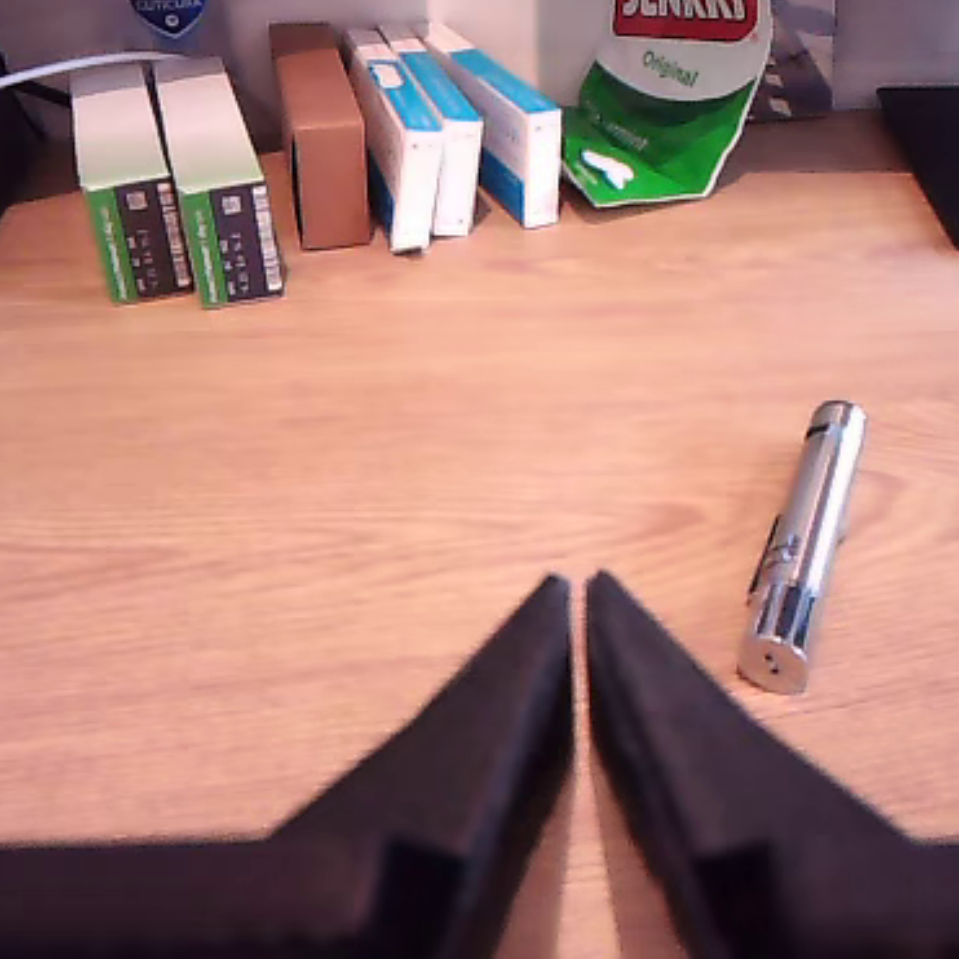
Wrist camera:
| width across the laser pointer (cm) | 1.7 |
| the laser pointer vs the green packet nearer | laser pointer |
